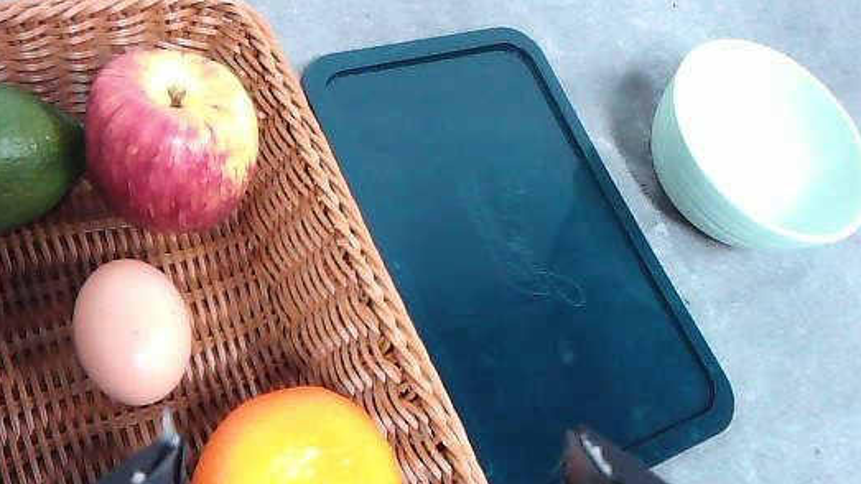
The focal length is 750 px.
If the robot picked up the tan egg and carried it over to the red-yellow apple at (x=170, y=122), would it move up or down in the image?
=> Up
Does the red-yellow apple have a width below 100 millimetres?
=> Yes
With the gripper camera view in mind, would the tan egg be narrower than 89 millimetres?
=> Yes
